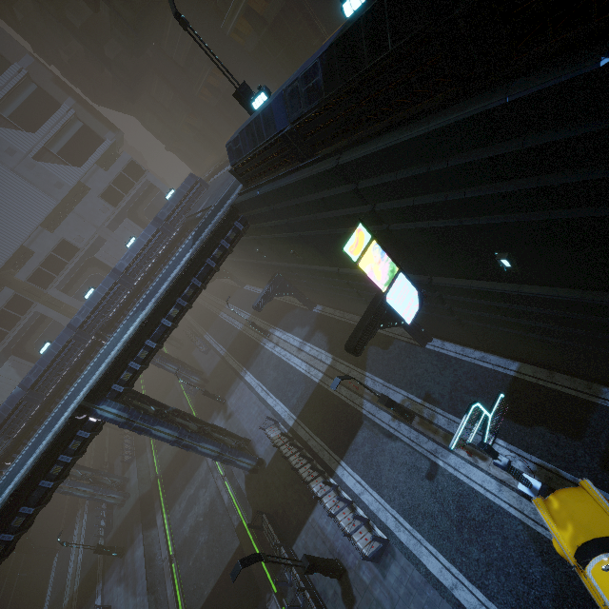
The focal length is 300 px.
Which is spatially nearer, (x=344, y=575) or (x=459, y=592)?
(x=459, y=592)

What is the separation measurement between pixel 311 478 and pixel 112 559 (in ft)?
78.4

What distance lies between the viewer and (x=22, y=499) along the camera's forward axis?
46.8 ft

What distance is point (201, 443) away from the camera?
60.4 feet

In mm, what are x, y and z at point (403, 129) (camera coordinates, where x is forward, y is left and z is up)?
(6988, -2282, 4007)

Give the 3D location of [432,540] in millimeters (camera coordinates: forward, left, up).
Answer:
(12227, -5139, -9495)

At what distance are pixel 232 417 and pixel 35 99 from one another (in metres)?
50.7

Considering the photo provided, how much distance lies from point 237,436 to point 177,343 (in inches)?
1076

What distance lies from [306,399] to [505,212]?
58.1 feet

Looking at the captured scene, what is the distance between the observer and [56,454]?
14.8 metres

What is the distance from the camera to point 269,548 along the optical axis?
17922mm

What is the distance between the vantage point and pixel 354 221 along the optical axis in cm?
1117

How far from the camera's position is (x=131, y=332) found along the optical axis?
15.0m

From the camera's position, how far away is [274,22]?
22.9 meters

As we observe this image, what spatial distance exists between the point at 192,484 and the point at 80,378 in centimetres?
1509

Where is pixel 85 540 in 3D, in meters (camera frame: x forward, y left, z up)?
(32.62, 23.50, -25.34)

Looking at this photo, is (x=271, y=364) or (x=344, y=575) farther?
(x=271, y=364)

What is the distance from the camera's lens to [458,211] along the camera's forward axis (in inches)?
308

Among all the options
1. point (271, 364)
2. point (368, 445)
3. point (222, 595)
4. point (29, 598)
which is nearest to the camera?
point (368, 445)

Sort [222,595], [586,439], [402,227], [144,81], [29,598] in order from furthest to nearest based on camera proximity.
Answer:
1. [144,81]
2. [29,598]
3. [222,595]
4. [586,439]
5. [402,227]

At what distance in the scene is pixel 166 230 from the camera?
94.0 feet

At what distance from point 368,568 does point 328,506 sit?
9.50 feet

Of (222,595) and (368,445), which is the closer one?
(368,445)
